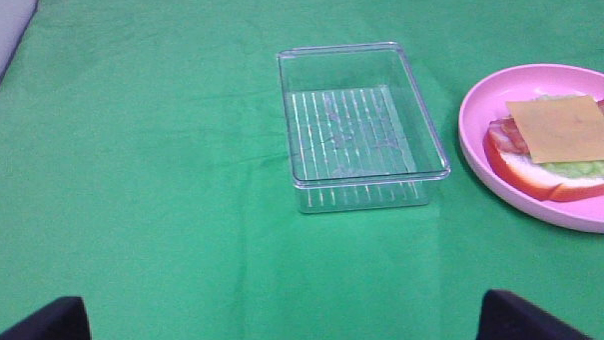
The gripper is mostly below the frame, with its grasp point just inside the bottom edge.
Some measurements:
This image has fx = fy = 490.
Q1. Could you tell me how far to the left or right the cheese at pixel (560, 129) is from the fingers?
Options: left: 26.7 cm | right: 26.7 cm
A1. right: 26.7 cm

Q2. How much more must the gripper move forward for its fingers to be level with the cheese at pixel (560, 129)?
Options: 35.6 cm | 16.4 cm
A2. 35.6 cm

